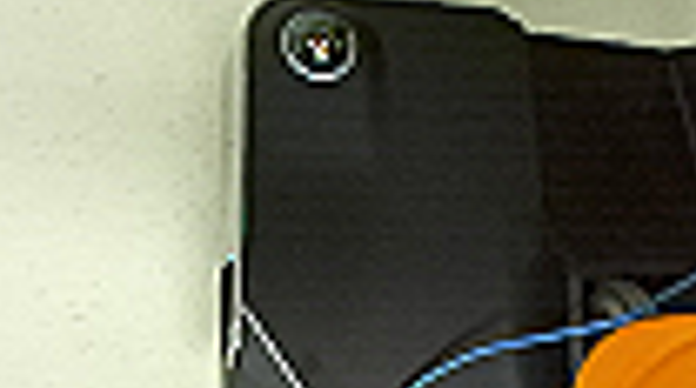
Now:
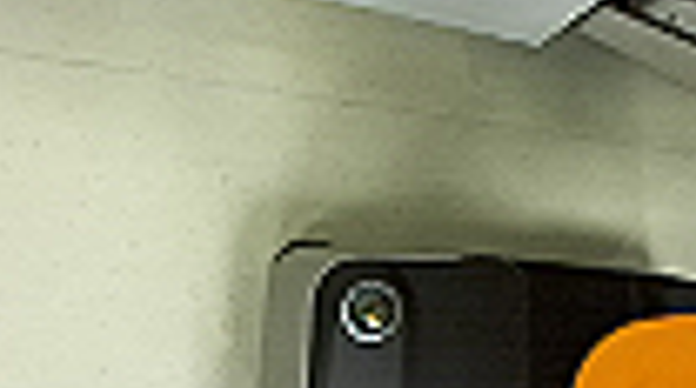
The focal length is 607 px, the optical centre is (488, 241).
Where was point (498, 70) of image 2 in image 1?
out of view
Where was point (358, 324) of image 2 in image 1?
[303, 60]
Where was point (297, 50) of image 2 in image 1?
out of view
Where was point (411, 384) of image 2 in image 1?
[380, 134]
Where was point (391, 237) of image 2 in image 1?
hidden
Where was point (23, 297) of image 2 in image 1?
out of view
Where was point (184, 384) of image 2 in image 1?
[169, 229]
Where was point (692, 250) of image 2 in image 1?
out of view
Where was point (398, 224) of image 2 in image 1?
hidden
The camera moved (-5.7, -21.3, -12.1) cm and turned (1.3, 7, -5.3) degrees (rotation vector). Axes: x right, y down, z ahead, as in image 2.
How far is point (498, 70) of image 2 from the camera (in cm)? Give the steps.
Match in image 1: out of view, so can't triangulate
Estimated depth ~ 97.5 cm
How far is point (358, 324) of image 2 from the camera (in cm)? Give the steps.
Match in image 1: (303, 60)
Lens distortion: small
Without the rotation = (303, 60) rotated by (-1.3, -7, 5.3) degrees = (238, 47)
Shift in y = 47 - 324 = -277 px
Pixels from centre = 47 - 241 = -194 px
Depth = (focal length * move down - pixels from centre * move ahead) / shift = (607 * (-21.3) - (-194) * (-12.1)) / (-277) = (-12929.1 - 2347.4) / (-277) = -15276.5 / (-277) = 55.1 cm
